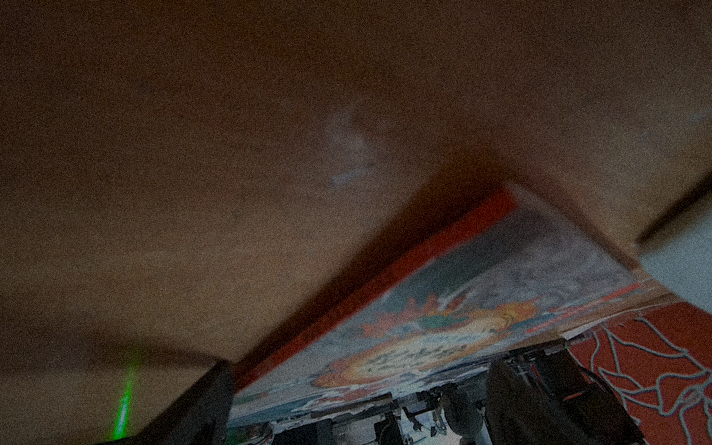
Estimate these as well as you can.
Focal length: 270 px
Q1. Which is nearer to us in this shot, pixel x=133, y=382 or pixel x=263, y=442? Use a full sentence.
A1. Between pixel x=263, y=442 and pixel x=133, y=382, the nearer to the camera turns out to be pixel x=133, y=382.

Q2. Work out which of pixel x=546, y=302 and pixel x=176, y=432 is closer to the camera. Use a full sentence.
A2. Of pixel x=546, y=302 and pixel x=176, y=432, the one in front from the camera's view is pixel x=176, y=432.

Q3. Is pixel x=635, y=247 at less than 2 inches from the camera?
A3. No.

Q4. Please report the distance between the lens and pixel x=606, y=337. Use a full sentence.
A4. In this image, the depth of pixel x=606, y=337 is roughly 26.4 inches.

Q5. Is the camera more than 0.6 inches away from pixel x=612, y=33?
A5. Yes.

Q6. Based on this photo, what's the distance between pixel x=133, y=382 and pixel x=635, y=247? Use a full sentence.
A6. Between pixel x=133, y=382 and pixel x=635, y=247, the distance is 7.8 inches.

